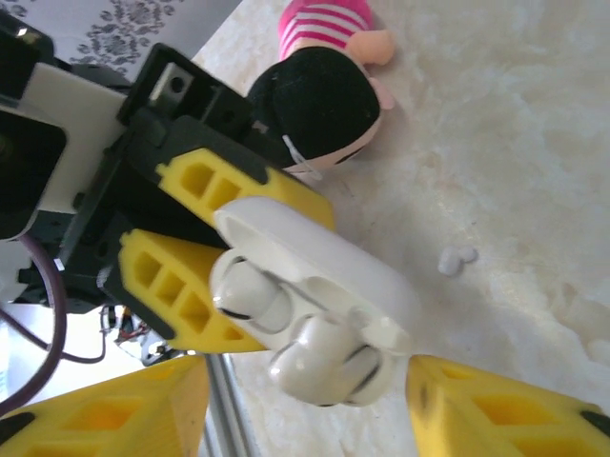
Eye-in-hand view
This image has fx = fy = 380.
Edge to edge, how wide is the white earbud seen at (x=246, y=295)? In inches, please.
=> It measures about 0.5 inches.
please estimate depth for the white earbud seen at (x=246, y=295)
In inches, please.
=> 3.8 inches or so.
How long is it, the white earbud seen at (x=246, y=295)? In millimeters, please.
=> I'd guess 21 millimeters.
